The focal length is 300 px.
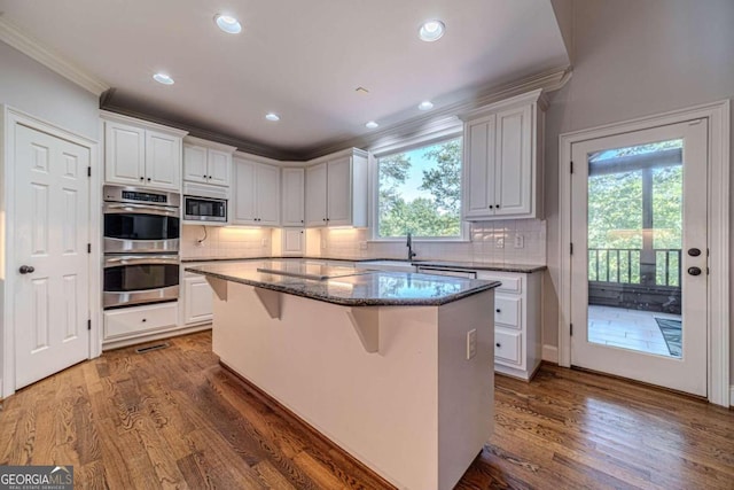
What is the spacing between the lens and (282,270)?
2.13 m

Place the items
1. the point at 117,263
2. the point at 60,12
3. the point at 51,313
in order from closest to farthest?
the point at 60,12 → the point at 51,313 → the point at 117,263

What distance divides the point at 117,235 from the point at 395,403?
334cm

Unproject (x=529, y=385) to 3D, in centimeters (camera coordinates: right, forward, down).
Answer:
(131, 240, 113)

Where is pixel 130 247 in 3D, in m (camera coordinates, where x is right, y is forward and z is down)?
(-2.53, 3.19, 0.02)

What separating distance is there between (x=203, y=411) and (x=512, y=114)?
343 cm

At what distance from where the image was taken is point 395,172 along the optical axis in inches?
164

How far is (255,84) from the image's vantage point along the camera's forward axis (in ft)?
9.42

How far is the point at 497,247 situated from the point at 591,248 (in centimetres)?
79

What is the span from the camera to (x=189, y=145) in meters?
3.74

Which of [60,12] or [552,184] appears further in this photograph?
[552,184]

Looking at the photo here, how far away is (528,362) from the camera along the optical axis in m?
2.47

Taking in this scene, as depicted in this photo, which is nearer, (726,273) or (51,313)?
(726,273)

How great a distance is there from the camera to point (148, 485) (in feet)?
4.59

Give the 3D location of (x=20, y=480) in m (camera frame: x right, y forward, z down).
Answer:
(-1.67, 1.44, 1.13)

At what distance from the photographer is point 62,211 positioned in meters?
2.65

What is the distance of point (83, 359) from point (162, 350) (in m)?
0.63

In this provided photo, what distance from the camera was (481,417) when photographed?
153 cm

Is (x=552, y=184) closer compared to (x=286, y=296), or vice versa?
(x=286, y=296)

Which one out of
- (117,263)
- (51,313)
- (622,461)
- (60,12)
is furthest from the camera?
(117,263)

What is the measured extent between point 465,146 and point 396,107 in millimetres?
934

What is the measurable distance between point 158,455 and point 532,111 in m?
3.59

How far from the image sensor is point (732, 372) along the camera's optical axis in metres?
2.08
